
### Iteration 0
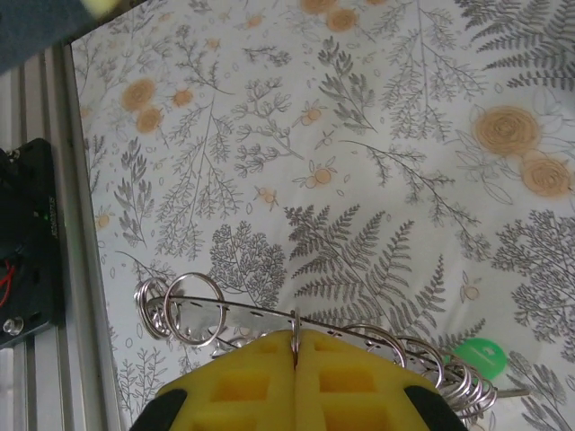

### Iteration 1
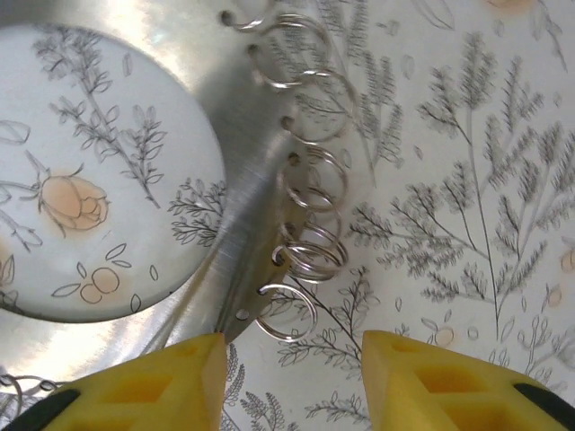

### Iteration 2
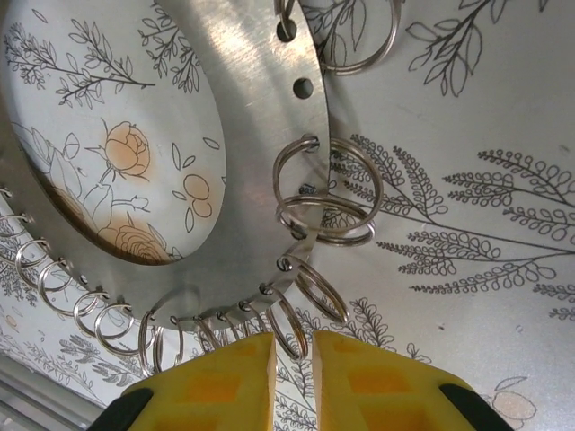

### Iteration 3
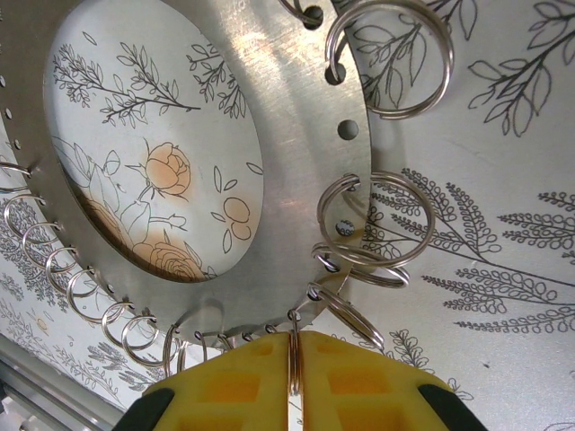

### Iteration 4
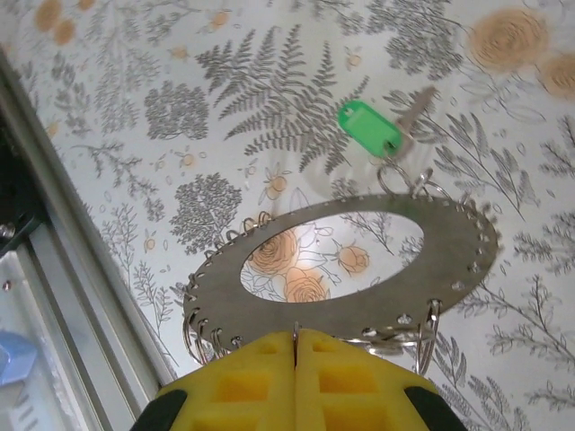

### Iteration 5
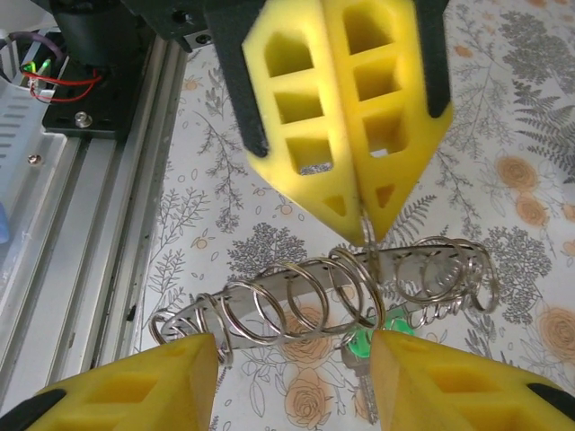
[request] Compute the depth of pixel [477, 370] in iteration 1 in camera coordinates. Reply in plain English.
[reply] It's 2.7 inches away.
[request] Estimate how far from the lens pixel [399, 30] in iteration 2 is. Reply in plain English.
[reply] 2.6 inches or so.
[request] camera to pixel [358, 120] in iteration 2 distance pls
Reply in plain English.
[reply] About 3.0 inches.
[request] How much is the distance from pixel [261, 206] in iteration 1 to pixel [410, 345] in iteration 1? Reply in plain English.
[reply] Straight line: 2.4 inches.
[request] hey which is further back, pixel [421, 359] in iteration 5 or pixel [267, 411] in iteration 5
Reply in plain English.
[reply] The more distant is pixel [267, 411] in iteration 5.
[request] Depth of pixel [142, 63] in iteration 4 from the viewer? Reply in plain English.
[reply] That's 12.2 inches.
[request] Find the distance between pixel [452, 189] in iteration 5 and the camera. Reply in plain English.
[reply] The camera is 12.3 inches from pixel [452, 189] in iteration 5.
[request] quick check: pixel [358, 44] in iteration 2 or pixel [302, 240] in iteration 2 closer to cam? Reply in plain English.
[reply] Should be pixel [358, 44] in iteration 2.
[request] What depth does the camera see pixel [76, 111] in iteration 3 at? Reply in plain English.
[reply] Depth: 4.6 inches.
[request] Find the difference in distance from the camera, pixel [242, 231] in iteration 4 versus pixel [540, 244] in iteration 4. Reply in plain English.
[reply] Something like 2.4 inches.
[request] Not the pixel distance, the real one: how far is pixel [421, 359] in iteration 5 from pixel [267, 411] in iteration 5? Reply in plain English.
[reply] Just about 6.9 inches.
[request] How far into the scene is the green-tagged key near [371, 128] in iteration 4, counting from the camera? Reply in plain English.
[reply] Approximately 8.6 inches.
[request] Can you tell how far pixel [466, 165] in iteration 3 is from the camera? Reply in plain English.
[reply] Depth: 2.7 inches.
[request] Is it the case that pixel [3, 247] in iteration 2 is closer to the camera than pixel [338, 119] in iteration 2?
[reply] No
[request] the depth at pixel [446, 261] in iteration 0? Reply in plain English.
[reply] It's about 8.6 inches away.
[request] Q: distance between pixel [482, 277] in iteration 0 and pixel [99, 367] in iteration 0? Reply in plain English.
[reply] Estimated: 10.6 inches.
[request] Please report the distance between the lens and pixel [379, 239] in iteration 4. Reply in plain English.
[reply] I'd say 8.5 inches.
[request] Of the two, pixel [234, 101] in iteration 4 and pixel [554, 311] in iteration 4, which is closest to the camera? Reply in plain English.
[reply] It looks like pixel [554, 311] in iteration 4 is nearer.
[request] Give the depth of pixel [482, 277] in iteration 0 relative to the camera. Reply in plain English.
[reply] Looks like 8.2 inches.
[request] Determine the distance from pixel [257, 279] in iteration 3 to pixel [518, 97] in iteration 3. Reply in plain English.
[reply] Around 3.1 inches, point to point.
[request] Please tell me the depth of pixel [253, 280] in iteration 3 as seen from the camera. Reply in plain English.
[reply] Depth: 4.2 inches.
